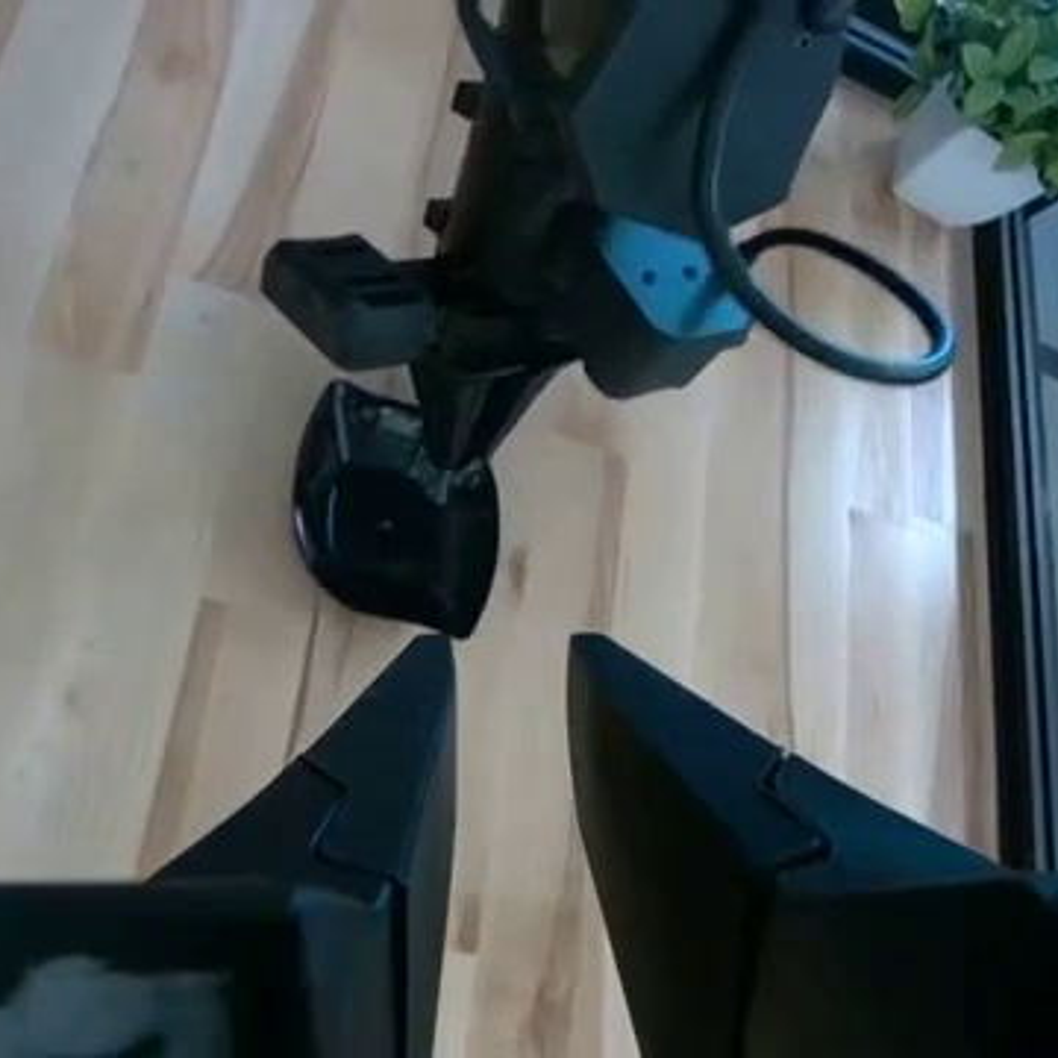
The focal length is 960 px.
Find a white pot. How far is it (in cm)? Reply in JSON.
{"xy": [947, 177], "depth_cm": 54.4}
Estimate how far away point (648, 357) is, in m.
0.291
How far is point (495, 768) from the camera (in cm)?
38.5
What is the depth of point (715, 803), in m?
0.067
